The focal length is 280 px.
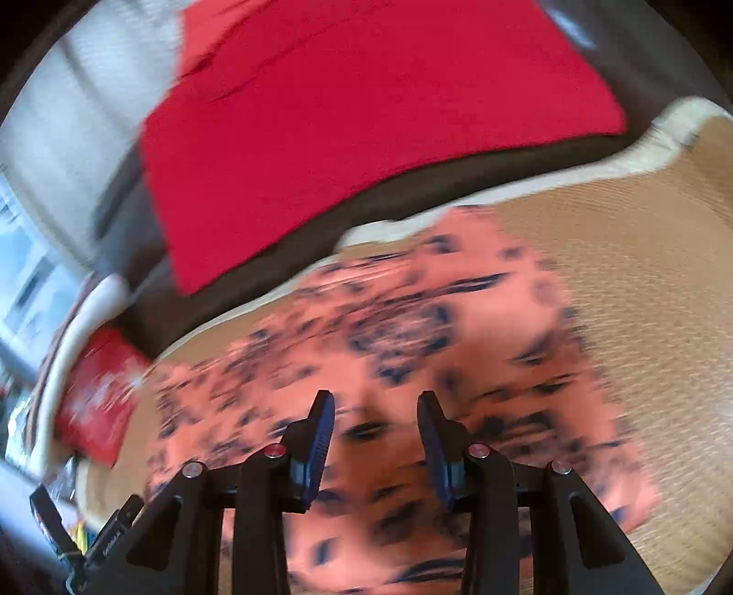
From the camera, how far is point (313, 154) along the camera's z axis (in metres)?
0.352

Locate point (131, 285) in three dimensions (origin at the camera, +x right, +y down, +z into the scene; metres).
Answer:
(-0.637, -0.094, 0.540)

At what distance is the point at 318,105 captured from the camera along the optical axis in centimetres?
32.4

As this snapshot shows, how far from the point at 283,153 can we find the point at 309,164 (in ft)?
0.172

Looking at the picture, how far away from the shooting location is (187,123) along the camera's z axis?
1.211 ft

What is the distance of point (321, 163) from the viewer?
0.355 meters

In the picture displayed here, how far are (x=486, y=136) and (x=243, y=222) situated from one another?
395 millimetres

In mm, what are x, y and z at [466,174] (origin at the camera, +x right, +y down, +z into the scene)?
(128, -198, 325)

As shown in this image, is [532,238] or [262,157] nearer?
[532,238]

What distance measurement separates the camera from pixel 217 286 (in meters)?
0.474

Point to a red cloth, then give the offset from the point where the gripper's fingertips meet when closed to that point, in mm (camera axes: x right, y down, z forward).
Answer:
(367, 128), offset (-6, -304, 194)

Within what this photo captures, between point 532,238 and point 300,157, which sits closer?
point 532,238

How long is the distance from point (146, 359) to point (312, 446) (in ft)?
2.356

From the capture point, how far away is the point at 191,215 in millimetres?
427

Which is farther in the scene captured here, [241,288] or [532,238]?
[241,288]

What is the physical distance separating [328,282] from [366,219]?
0.168m

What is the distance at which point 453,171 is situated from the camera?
0.327m

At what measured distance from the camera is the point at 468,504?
0.061m
